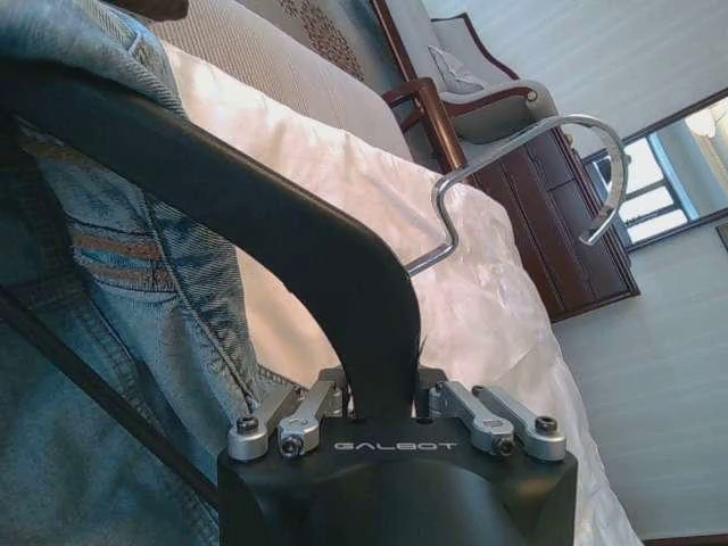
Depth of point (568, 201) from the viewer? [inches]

Roughly 103.0 in.

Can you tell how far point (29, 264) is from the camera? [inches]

About 9.1 in from the camera.

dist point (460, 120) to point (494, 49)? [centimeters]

It's about 90.1 cm.

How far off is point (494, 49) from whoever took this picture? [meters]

It's roughly 3.205 m from the lens.

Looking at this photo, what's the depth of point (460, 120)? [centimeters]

Roughly 273.6 cm from the viewpoint.

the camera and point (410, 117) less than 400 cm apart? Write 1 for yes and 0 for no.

1

